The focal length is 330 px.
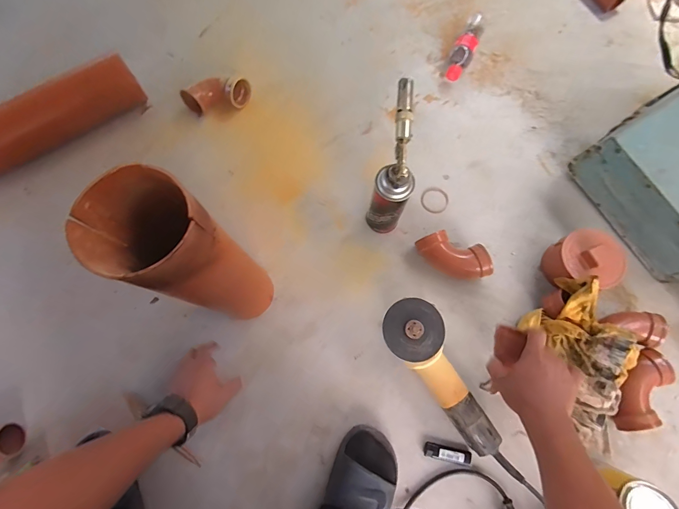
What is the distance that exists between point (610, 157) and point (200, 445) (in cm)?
87.4

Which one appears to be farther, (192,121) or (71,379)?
(192,121)

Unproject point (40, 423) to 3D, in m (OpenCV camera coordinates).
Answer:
(-0.524, 0.296, 0.585)

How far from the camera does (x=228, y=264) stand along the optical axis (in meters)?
0.371

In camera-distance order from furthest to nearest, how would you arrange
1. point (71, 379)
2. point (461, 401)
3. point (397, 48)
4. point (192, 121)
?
point (397, 48) > point (192, 121) > point (71, 379) > point (461, 401)

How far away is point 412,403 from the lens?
0.584 m

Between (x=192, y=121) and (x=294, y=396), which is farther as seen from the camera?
(x=192, y=121)

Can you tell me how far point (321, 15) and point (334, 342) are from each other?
2.477 ft

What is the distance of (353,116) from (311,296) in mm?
412

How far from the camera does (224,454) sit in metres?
0.560

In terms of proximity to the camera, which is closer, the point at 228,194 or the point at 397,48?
the point at 228,194

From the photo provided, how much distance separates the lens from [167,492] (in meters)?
0.529

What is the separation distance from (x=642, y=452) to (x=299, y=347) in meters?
0.619

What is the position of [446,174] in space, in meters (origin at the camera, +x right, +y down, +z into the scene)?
(0.231, -0.172, 0.719)

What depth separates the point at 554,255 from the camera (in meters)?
0.624

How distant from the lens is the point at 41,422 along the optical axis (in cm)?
58.5

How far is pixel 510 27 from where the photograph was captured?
827 millimetres

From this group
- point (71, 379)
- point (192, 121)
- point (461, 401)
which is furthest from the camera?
point (192, 121)

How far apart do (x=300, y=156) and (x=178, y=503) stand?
2.166 feet

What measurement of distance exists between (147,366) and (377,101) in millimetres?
713

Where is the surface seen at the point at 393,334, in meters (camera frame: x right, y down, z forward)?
(0.087, 0.128, 0.536)

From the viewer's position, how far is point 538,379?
44.9cm

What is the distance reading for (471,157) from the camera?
731 millimetres
